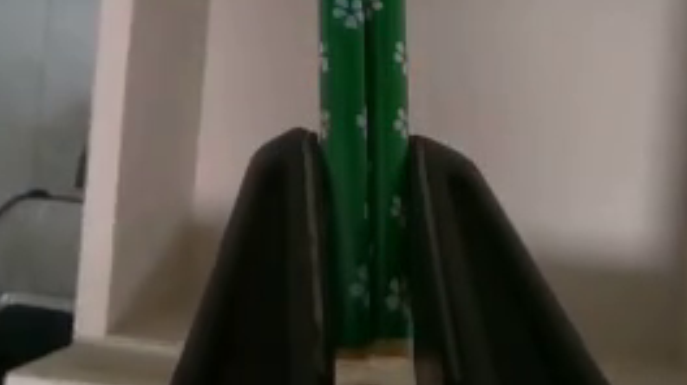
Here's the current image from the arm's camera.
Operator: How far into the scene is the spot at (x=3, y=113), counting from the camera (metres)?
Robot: Approx. 1.007 metres.
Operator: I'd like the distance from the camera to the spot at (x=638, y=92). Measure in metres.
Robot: Approx. 0.554 metres.
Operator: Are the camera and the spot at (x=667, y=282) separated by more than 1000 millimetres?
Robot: No.
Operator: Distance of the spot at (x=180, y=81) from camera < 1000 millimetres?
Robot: Yes.
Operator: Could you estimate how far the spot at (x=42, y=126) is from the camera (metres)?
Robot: Approx. 1.001 metres.
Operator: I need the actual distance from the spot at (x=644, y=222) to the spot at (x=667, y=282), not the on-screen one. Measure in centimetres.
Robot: Approx. 4.0 centimetres.
